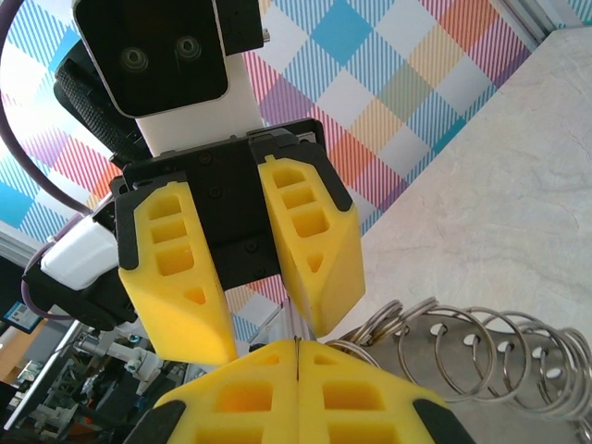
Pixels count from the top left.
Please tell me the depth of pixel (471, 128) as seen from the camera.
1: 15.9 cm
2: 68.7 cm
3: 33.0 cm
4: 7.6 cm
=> 2
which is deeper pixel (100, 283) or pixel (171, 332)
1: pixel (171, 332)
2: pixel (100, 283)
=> 2
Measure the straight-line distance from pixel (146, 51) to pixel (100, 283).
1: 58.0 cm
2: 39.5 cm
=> 2
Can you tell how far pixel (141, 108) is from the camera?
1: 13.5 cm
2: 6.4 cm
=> 1
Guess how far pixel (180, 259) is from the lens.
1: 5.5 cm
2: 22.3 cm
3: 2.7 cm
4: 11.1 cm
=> 4
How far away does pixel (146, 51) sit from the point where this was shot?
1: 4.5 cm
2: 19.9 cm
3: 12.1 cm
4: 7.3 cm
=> 3
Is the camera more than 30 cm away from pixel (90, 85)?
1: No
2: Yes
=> 1
